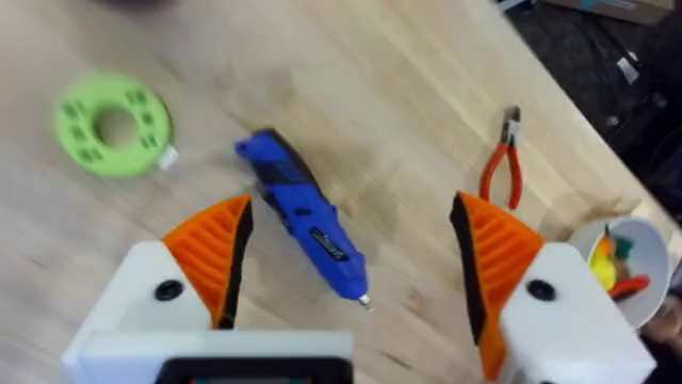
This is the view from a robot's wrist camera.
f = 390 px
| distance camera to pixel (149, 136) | 0.356 meters |
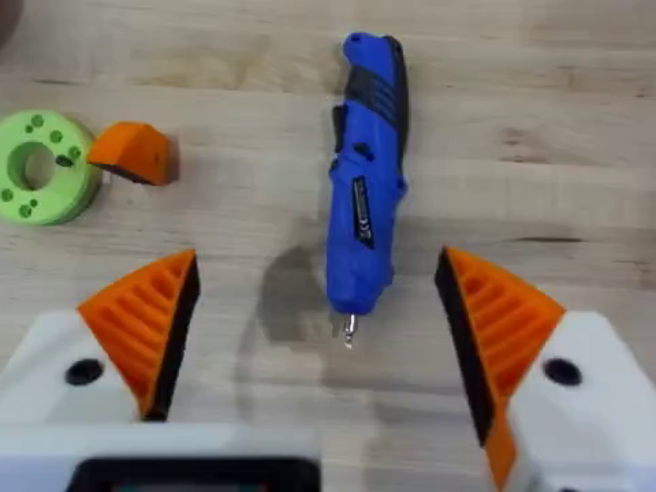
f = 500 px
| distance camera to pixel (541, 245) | 0.388 meters |
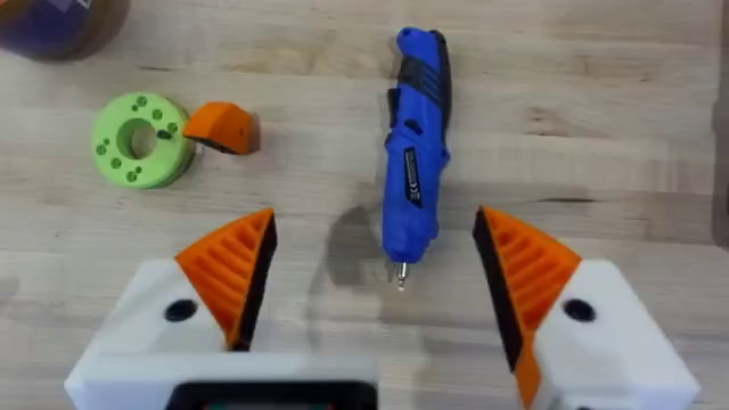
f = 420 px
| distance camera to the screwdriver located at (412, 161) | 0.346 meters |
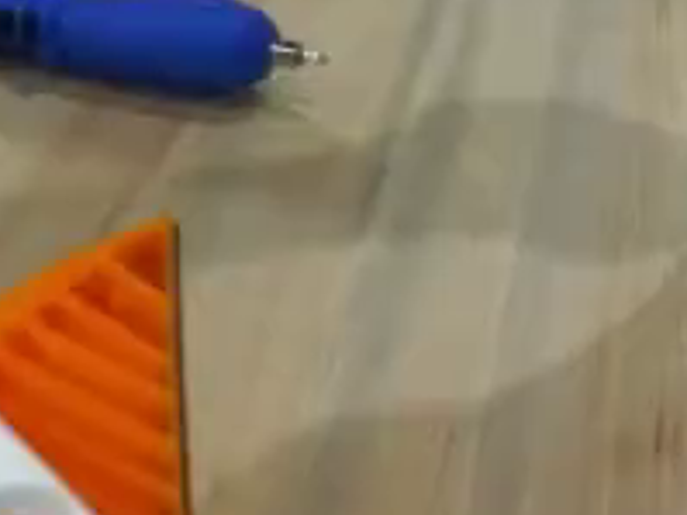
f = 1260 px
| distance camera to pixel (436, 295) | 0.458 meters |
